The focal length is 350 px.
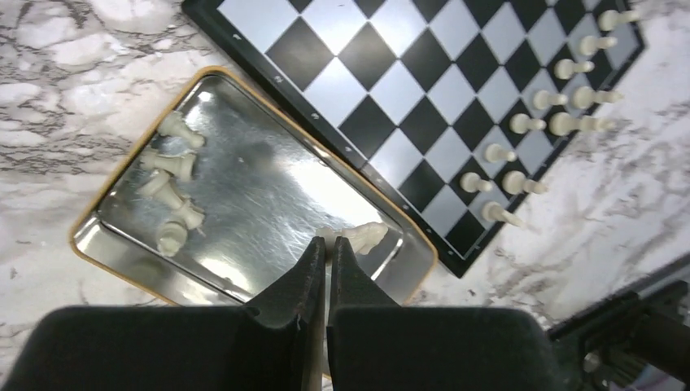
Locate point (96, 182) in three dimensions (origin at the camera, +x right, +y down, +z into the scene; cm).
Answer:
(-14.7, -1.0, 20.4)

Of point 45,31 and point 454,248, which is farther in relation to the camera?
point 454,248

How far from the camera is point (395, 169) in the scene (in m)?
0.256

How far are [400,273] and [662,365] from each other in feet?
1.266

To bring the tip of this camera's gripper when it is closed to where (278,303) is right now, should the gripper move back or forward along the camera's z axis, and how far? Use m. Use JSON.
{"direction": "back", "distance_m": 0.070}

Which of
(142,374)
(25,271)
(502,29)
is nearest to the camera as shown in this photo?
(142,374)

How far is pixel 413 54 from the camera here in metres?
0.240

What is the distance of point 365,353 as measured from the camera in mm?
32

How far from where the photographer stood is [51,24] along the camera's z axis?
0.181 meters

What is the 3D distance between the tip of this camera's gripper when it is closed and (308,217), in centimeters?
10.8

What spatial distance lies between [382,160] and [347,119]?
0.039m

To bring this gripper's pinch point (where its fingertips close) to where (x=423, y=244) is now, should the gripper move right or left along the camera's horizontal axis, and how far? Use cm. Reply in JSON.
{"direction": "right", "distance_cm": 6.1}

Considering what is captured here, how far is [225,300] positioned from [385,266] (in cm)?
12.4

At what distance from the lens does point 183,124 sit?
0.203 metres

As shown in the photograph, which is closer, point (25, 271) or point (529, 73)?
point (25, 271)

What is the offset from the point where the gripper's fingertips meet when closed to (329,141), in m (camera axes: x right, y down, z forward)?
(-0.005, -0.057, 0.084)

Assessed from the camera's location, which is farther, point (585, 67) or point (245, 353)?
point (585, 67)

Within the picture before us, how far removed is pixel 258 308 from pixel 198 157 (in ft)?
0.553

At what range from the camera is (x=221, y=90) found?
0.213 meters

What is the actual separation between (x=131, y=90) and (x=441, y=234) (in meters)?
0.235

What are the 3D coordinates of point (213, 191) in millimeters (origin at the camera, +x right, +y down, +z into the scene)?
(-87, -5, 226)

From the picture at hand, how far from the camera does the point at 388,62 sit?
0.235 meters

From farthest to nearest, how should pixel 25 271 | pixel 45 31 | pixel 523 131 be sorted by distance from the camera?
pixel 523 131 > pixel 25 271 > pixel 45 31

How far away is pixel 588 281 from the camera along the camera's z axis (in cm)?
40.4

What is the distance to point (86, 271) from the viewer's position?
8.38 inches

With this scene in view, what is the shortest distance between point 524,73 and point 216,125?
236 mm

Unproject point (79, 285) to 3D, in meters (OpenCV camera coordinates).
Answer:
(-0.164, 0.052, 0.213)
